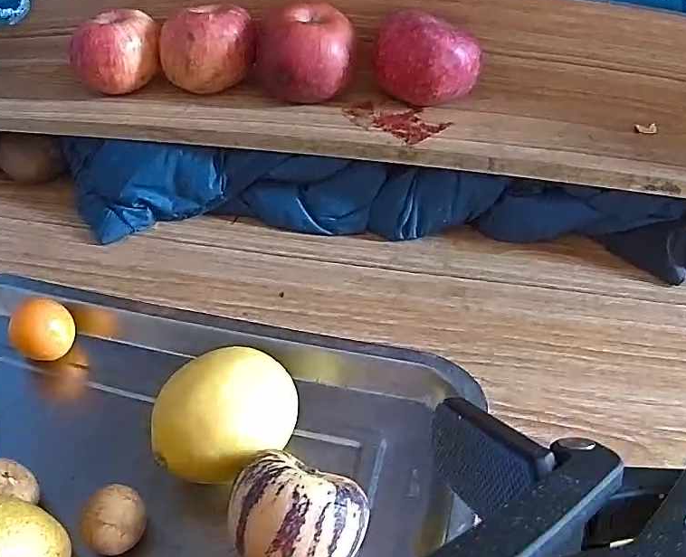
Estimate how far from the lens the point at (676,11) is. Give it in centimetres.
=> 40.8 cm
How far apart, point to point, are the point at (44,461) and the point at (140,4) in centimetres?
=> 34.4 cm
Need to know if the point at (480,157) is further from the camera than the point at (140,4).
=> nope
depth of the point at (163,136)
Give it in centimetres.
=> 41.1 cm
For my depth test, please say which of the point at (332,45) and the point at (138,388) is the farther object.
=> the point at (332,45)
